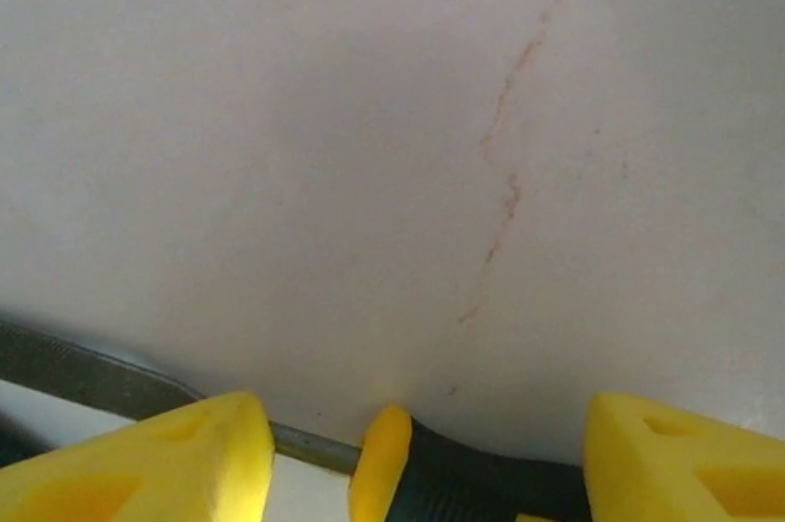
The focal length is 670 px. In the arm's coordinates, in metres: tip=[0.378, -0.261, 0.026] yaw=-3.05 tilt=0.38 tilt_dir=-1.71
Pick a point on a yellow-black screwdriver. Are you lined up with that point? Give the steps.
Yellow-black screwdriver: pixel (461, 483)
Where the gripper would land: (417, 410)
Gap right in the image: about 0.006 m
Gap up in the image: about -0.009 m
Image right, in the arm's axes = (cos(yaw), sin(yaw)) = (cos(-3.05), sin(-3.05)) = (-0.996, -0.091)
Image up, in the arm's axes = (-sin(yaw), cos(yaw)) = (0.091, -0.996)
Move = gap right * image right + gap up * image up = 0.006 * (-0.996, -0.091) + (-0.009) * (0.091, -0.996) = (-0.007, 0.008) m
New position = tip + move = (0.378, -0.261) + (-0.007, 0.008) = (0.371, -0.253) m
Distance to move = sqrt((-0.007)^2 + 0.008^2) = 0.011 m
Lined up (within 0.02 m)? 0.011 < 0.02, so yes
